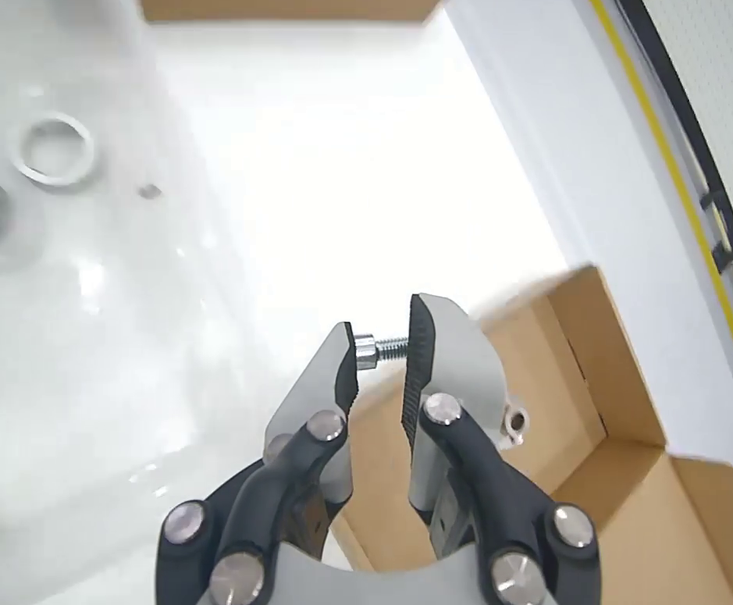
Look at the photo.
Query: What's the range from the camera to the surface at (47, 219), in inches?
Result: I'd say 9.5 inches.
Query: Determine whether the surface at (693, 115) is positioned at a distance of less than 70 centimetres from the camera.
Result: no
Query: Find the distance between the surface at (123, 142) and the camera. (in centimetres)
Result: That's 26.2 centimetres.
